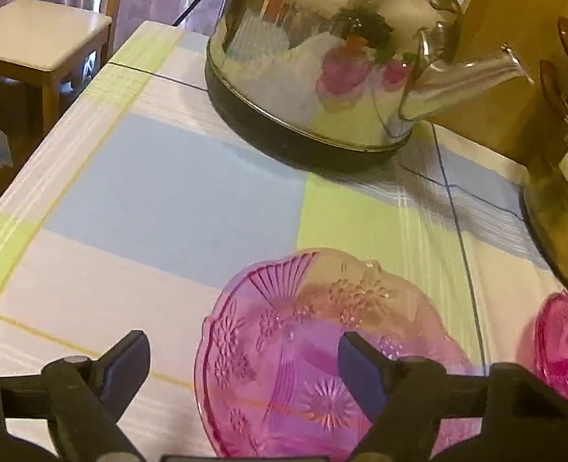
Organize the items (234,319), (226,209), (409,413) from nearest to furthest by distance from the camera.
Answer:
(409,413)
(234,319)
(226,209)

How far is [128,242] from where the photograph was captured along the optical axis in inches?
10.93

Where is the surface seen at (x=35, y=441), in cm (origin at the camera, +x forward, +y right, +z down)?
(17.2, -12.2, 10.6)

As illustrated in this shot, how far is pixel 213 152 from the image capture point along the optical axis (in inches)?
14.40

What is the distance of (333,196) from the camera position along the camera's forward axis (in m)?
0.384

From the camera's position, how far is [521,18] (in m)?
0.433

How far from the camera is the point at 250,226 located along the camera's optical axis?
0.326 metres

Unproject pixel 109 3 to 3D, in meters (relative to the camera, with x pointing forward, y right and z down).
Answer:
(1.160, -0.538, -0.724)

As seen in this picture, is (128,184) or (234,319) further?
(128,184)

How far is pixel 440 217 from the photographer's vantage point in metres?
0.424

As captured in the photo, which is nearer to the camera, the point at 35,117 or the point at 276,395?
the point at 276,395

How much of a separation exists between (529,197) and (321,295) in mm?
343

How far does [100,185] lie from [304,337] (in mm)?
181

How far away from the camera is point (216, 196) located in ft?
1.096

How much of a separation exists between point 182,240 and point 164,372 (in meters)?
0.097

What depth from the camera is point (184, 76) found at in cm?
42.6

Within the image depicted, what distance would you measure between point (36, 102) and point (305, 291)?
50.91 inches

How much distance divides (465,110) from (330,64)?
0.305m

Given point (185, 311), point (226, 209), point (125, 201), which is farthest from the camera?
point (226, 209)

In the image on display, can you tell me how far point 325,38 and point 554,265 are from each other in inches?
14.21

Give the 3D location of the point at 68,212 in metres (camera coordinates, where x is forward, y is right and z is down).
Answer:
(0.274, -0.148, -0.013)

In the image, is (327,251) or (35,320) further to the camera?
(327,251)

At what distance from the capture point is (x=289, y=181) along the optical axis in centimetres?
37.6
